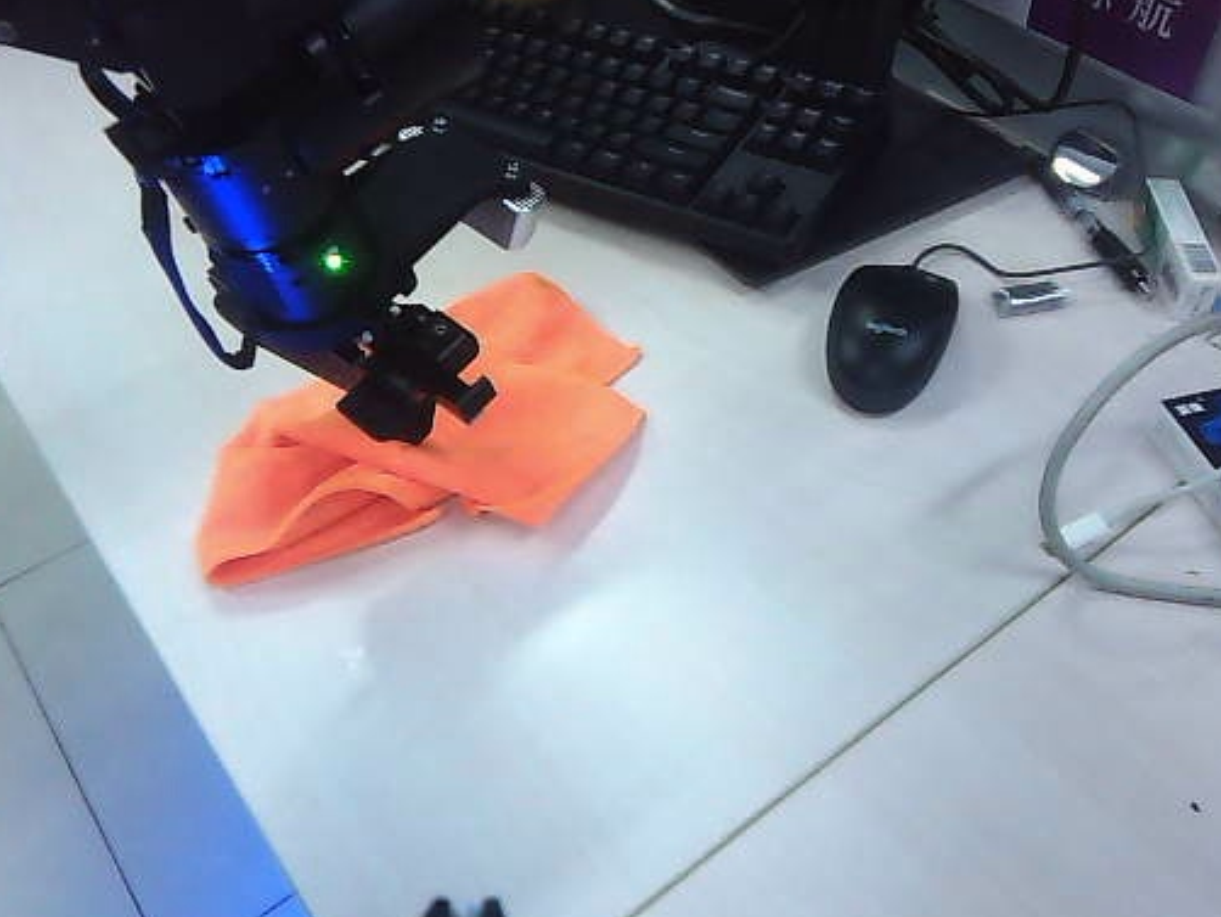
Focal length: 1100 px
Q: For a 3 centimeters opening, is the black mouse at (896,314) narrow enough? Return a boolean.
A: false
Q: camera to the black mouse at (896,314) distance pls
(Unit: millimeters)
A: 567 millimeters
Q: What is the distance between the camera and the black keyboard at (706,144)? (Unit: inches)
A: 25.7 inches
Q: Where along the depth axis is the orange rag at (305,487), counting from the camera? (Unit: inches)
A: 20.5 inches
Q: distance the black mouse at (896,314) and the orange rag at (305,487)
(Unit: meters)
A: 0.309 meters
